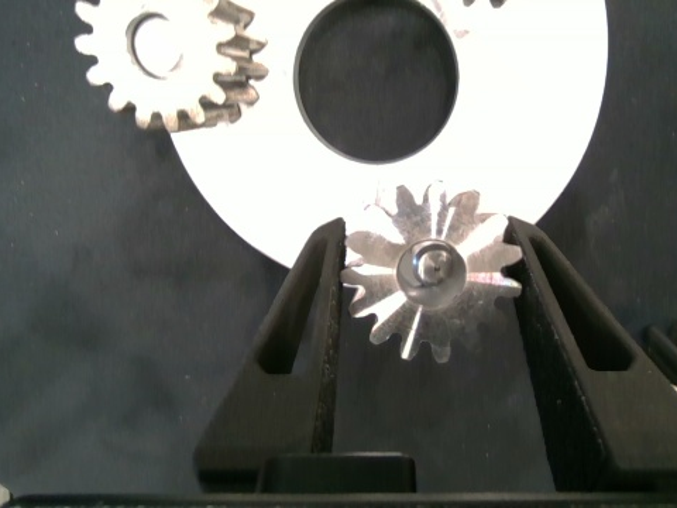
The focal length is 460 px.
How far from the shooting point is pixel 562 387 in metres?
0.077

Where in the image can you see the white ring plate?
[545, 113]

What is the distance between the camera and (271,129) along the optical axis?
0.494 feet

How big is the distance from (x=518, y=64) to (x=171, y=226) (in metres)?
0.130

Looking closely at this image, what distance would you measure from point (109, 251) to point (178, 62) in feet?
0.291

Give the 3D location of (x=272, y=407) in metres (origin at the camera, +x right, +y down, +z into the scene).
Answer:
(-0.010, 0.023, 0.071)

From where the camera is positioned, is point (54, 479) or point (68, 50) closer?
point (68, 50)

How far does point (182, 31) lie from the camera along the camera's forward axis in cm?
11.8

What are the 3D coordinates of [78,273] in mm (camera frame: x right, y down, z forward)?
(-100, 7, 186)

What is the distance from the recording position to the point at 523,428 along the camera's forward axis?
180 millimetres

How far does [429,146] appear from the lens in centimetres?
14.5

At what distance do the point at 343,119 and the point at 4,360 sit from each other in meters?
0.176

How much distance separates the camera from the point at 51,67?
0.528 ft

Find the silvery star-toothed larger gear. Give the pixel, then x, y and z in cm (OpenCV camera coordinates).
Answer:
(428, 273), at (2.0, 0.4, 10.2)

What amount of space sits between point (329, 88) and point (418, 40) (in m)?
0.031

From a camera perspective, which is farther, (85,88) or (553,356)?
(85,88)

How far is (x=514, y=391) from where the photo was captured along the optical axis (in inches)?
6.90

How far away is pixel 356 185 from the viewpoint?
0.152 m

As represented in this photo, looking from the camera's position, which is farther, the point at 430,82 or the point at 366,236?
the point at 430,82
